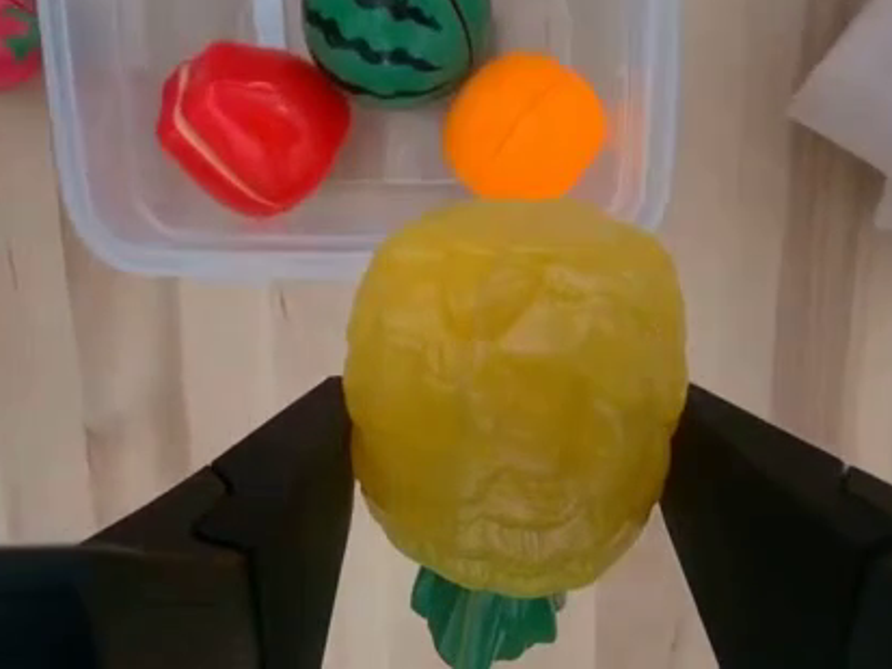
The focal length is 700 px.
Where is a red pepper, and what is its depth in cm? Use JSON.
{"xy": [251, 126], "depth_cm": 21.9}
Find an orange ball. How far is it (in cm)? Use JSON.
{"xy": [523, 126], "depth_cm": 21.0}
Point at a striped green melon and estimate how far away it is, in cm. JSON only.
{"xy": [394, 5], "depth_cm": 19.7}
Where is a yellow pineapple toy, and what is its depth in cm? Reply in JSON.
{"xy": [517, 396], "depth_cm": 8.3}
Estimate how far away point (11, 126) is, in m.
0.289
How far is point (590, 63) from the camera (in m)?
0.258
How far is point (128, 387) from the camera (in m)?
0.305
